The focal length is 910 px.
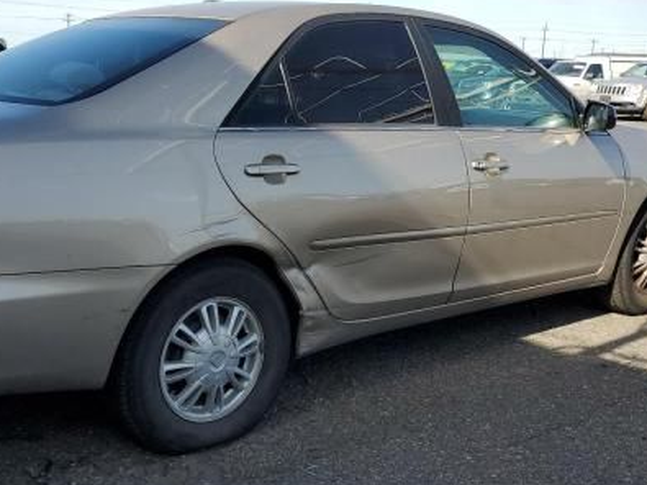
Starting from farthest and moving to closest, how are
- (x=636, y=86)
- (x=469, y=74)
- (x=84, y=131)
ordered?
(x=636, y=86), (x=469, y=74), (x=84, y=131)

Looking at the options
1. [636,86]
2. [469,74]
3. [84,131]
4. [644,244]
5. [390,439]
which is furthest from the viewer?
[636,86]

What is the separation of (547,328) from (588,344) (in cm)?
29

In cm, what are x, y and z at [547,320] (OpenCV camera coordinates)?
(121, 42, 504)

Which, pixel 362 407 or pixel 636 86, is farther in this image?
pixel 636 86

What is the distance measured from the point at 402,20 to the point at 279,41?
0.76 meters

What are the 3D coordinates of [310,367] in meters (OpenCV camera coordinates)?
(-0.06, 0.57, 4.11)

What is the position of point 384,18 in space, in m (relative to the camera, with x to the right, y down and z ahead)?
(0.26, -0.95, 3.90)

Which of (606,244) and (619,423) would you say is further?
(606,244)

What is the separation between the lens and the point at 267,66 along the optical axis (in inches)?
133

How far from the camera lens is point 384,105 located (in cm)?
374

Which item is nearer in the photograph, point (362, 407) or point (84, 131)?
point (84, 131)

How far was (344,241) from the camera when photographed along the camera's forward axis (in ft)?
11.4

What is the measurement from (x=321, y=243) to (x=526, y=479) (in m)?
1.09

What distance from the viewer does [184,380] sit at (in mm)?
3136

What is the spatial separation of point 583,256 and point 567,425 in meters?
1.28

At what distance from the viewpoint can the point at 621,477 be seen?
3.22m

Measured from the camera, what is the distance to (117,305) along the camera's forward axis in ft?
9.33

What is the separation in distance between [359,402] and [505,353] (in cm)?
101

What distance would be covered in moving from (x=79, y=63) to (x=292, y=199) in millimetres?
968

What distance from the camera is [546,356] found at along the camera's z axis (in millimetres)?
4433

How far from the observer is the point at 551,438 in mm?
3503

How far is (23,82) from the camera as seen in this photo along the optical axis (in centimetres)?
332
